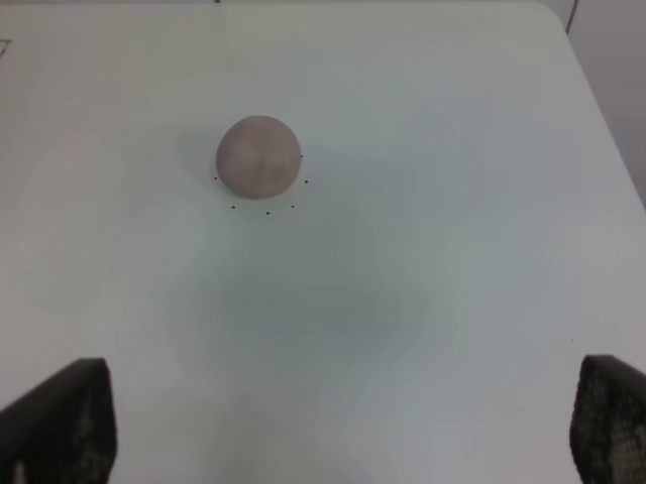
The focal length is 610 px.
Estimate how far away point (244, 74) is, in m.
0.609
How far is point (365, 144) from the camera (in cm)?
54.4
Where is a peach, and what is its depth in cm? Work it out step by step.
Position in the image: (259, 153)
Opposite edges: (216, 157), (301, 157)
Size in the image = 301 - 216 = 85 px
Real size: about 7.0 cm
Distance = focal length * real size / size in the image = 610 * 7.0 / 85 = 50.2 cm
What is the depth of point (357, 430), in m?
0.377
